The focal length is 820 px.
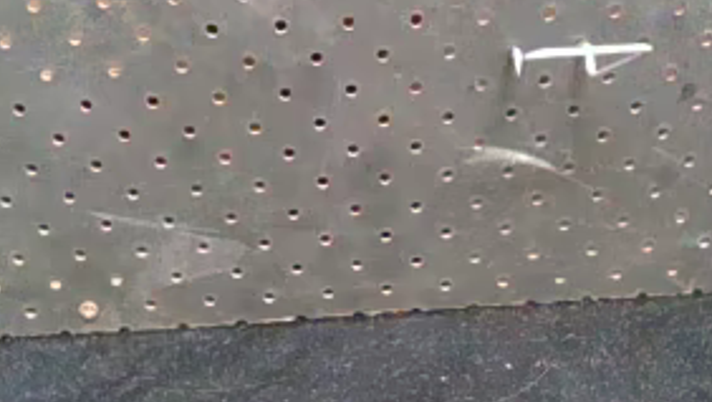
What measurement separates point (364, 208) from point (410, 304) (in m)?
0.052

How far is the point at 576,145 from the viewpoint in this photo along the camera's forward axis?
0.342m

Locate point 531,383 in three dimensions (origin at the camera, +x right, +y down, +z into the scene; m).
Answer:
(0.070, 0.073, 0.327)

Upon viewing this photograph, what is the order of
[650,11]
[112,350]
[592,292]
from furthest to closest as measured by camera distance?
1. [592,292]
2. [112,350]
3. [650,11]

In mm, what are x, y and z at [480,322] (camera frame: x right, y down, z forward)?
(55, 54, 361)

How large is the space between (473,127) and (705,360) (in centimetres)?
13.6

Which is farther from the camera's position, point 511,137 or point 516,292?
point 516,292

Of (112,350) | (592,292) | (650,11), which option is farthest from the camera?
(592,292)

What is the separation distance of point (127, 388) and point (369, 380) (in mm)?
98

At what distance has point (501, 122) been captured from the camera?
33.4 centimetres

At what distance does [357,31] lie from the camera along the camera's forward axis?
314 mm

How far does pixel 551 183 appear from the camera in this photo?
34.7 centimetres

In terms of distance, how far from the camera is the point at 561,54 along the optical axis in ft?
1.062

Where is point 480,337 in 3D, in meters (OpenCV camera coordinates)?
(0.054, 0.059, 0.353)

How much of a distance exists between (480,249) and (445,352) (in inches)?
1.88

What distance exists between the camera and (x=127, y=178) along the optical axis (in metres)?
0.330

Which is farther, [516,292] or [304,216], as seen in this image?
[516,292]

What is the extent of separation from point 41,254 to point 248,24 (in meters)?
0.131

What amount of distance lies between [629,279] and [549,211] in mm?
55

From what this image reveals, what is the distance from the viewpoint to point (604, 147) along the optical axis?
34.4cm

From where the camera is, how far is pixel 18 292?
1.137 feet

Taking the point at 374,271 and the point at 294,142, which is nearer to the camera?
the point at 294,142

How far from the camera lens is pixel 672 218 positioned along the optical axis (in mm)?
361
